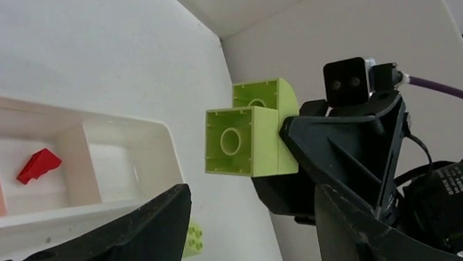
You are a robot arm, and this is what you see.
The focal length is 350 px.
When passing the yellow-green lego seen at (194, 240) over to the red lego seen at (43, 161), does the object travel rightward in the photo? no
If you packed items into a bag while scanning the picture left to right, would the yellow-green lego seen at (194, 240) go in after the red lego seen at (43, 161)? yes
